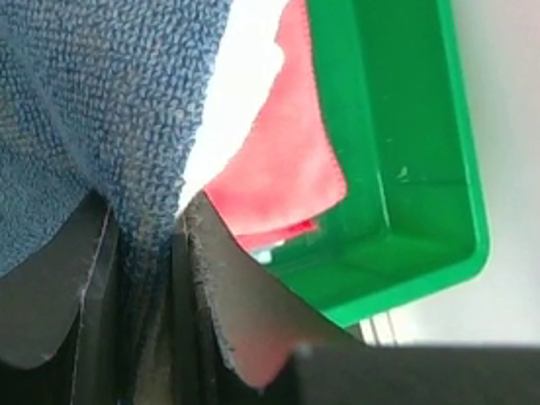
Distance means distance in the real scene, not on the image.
How far off is the spot at (175, 288) from the spot at (237, 204)?
Answer: ~0.267 m
Next: depth of the spot at (431, 61) minus depth of the spot at (147, 396).
Answer: ~0.307 m
Which is farther from the spot the photo was taken from, the spot at (157, 259) or the spot at (237, 204)?
Answer: the spot at (237, 204)
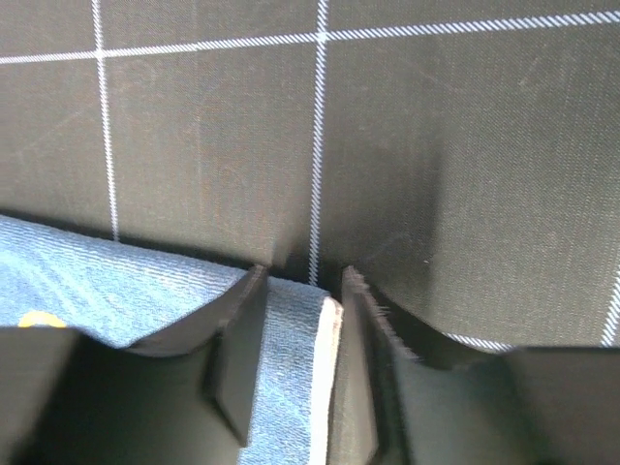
How far off is the spot at (420, 356) from the spot at (542, 324)?
Answer: ~0.086 m
Next: depth of the spot at (109, 46) minus depth of the spot at (420, 356).
Answer: ~0.101 m
Which is farther from the spot the photo was taken from, the spot at (211, 212) or the spot at (44, 308)?
Answer: the spot at (44, 308)
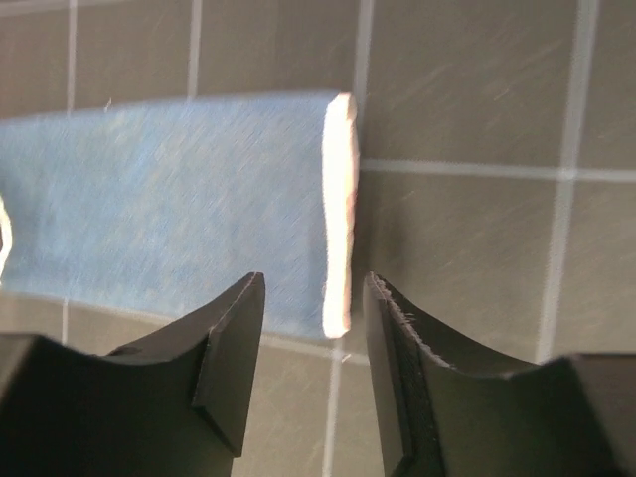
How far off is the spot at (85, 192) from the spot at (603, 170)?
Answer: ~0.315 m
Next: depth of the spot at (163, 89) minus depth of the spot at (181, 356).
Answer: ~0.186 m
Which is farther from the spot the photo was taken from, the spot at (85, 192) or the spot at (324, 25)?
Answer: the spot at (85, 192)
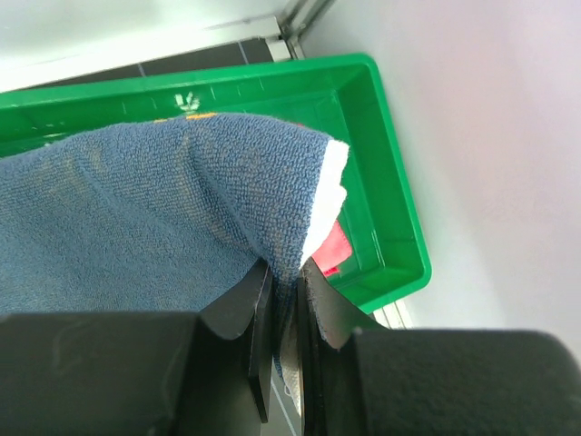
How far off is the spot at (514, 143) from the spot at (329, 158)?
Answer: ~0.229 m
Next: depth of the spot at (401, 120) minus depth of the spot at (63, 414).
Answer: ~0.337 m
Which is farther from the spot the photo was taken from, the spot at (239, 269) or the spot at (497, 174)?
Answer: the spot at (497, 174)
